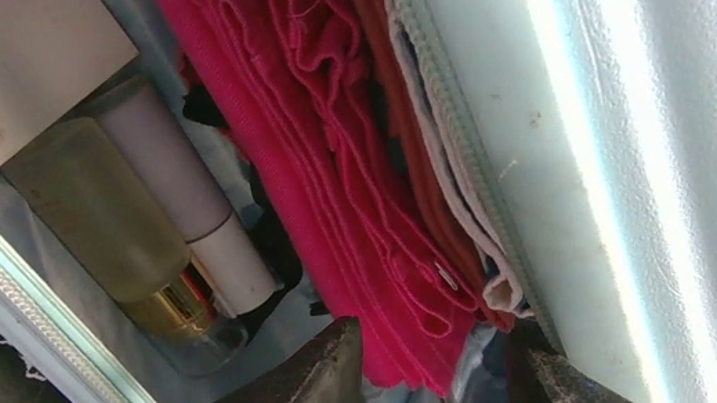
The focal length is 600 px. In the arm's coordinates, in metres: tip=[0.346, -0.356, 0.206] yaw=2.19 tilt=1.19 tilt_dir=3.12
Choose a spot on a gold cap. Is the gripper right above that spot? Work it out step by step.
Gold cap: pixel (173, 313)
Where the gripper would land: (99, 292)
Offset right in the image ≈ 0.026 m
Offset up in the image ≈ -0.011 m
Image right, in the arm's axes = (cos(yaw), sin(yaw)) = (cos(2.19), sin(2.19)) = (-0.580, 0.814)
Image up, in the arm's axes = (-sin(yaw), cos(yaw)) = (-0.814, -0.580)
Move = offset right × image right + offset up × image up = 0.026 × (-0.580, 0.814) + (-0.011) × (-0.814, -0.580) = (-0.006, 0.028) m
New position = tip + move = (0.346, -0.356) + (-0.006, 0.028) = (0.340, -0.328) m
Length of the move = √((-0.006)² + 0.028²) = 0.029 m
Lined up (within 0.02 m)? 0.029 ≥ 0.02, so no
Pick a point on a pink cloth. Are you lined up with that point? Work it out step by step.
Pink cloth: pixel (254, 3)
Where the gripper would land: (99, 292)
Offset right in the image ≈ 0.022 m
Offset up in the image ≈ 0.107 m
Image right, in the arm's axes = (cos(yaw), sin(yaw)) = (cos(2.19), sin(2.19)) = (-0.580, 0.814)
Image up, in the arm's axes = (-sin(yaw), cos(yaw)) = (-0.814, -0.580)
Move = offset right × image right + offset up × image up = 0.022 × (-0.580, 0.814) + 0.107 × (-0.814, -0.580) = (-0.100, -0.044) m
New position = tip + move = (0.346, -0.356) + (-0.100, -0.044) = (0.246, -0.400) m
Length of the move = √((-0.100)² + (-0.044)²) = 0.109 m
Lined up (within 0.02 m)? 0.109 ≥ 0.02, so no
